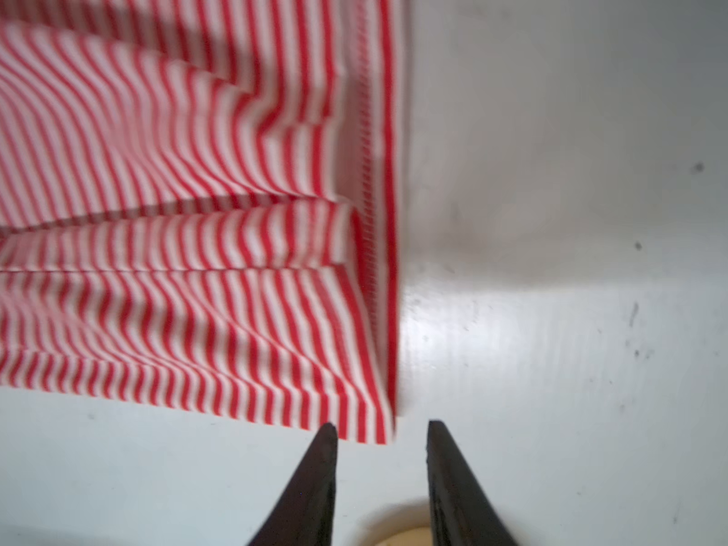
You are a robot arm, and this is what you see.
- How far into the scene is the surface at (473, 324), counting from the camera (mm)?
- 129 millimetres from the camera.
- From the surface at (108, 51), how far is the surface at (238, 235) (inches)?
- 2.9 inches
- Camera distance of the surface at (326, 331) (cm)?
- I'd estimate 13.7 centimetres.
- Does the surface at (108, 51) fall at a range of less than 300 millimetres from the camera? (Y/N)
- Y.
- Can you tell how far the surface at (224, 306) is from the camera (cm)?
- The surface at (224, 306) sits about 14.2 centimetres away.
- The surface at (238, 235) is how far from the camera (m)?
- Somewhere near 0.124 metres.
